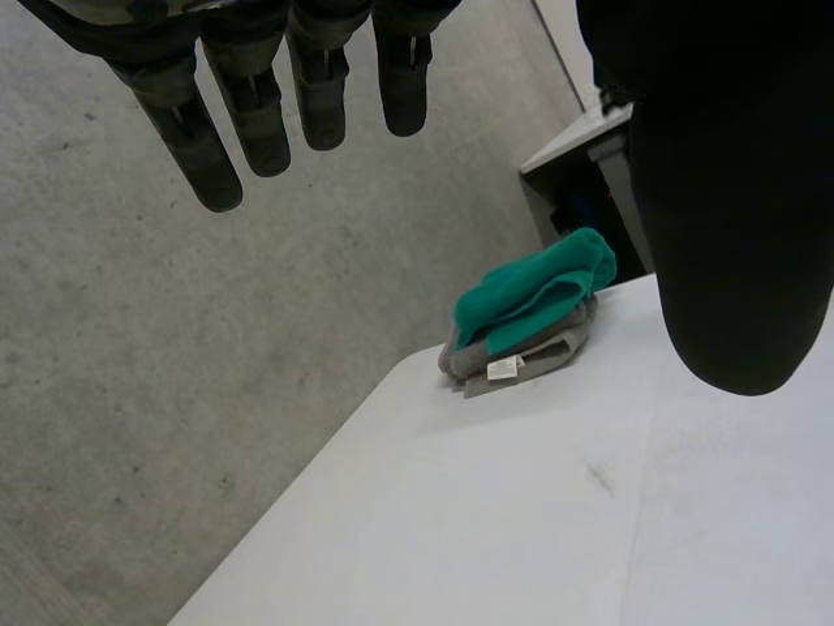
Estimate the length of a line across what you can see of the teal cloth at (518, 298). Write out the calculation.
Real size ≈ 22.0 cm
Endpoints: (459, 332), (611, 248)
Apparent size = √((611 - 459)² + (332 - 248)²) = 174 px
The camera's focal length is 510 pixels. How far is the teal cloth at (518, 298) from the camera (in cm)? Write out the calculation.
Depth = focal length × real size / apparent size = 510 × 22.0 / 174 = 64.5 cm
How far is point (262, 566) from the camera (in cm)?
60.1
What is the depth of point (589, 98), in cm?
246.6
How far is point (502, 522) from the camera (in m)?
0.44
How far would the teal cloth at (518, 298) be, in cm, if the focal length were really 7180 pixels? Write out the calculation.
Depth = focal length × real size / apparent size = 7180 × 22.0 / 174 = 907.8 cm
